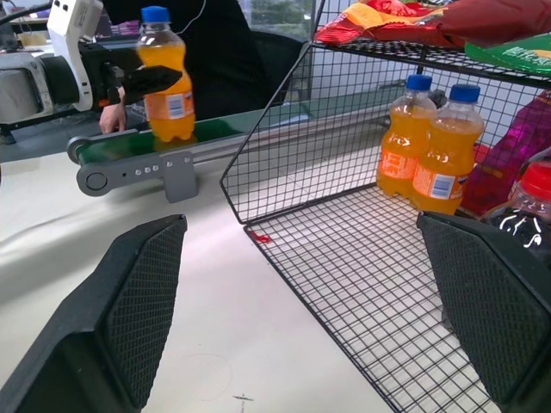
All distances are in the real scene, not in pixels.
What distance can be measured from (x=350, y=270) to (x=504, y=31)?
0.787 feet

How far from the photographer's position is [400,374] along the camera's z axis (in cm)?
25.9

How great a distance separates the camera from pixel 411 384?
25.3cm

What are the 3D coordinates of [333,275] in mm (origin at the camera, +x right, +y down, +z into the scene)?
(64, 72, 348)

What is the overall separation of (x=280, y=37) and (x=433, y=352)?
948mm

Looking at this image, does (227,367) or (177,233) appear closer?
(177,233)

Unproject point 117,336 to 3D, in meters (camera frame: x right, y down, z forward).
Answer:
(-0.028, 0.024, 0.061)

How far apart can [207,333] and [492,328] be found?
255mm

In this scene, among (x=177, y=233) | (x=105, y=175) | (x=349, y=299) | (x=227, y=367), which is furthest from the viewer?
(x=105, y=175)

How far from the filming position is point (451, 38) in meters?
0.221

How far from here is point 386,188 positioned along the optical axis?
469 mm

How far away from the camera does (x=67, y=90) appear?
1.110 ft

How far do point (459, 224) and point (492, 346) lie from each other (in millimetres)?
28

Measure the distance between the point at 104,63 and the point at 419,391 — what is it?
0.420 meters

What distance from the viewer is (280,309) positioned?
311 mm

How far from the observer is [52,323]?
0.192ft

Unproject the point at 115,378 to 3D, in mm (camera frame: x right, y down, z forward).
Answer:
(-29, 32, 62)

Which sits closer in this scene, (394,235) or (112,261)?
(112,261)

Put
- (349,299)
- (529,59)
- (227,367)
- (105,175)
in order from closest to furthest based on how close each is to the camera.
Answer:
(529,59), (227,367), (349,299), (105,175)

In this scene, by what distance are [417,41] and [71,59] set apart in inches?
12.25

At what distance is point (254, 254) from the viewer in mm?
374

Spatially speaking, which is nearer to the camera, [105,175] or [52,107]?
[52,107]

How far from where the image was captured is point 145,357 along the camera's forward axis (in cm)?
7.1
